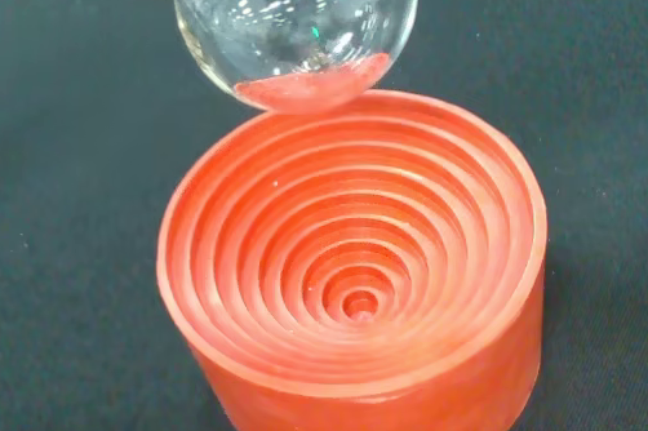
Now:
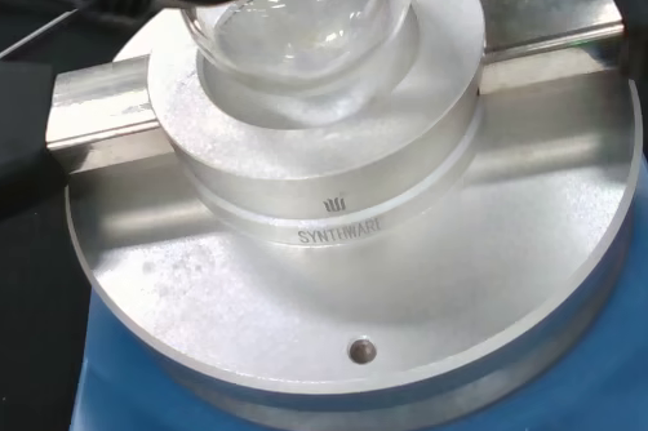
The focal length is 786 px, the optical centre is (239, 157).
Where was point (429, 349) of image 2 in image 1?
out of view
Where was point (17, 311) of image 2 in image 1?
out of view
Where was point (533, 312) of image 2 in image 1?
out of view
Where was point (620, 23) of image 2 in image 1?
out of view
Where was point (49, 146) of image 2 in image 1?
out of view
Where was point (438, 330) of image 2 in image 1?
out of view
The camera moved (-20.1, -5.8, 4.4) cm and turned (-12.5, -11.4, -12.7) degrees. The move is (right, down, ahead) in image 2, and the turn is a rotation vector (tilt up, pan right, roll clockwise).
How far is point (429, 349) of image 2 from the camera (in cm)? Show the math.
Same point in image 1: out of view, so can't triangulate
Estimated depth ≈ 15.9 cm
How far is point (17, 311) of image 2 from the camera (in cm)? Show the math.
Same point in image 1: out of view, so can't triangulate
Estimated depth ≈ 30.5 cm
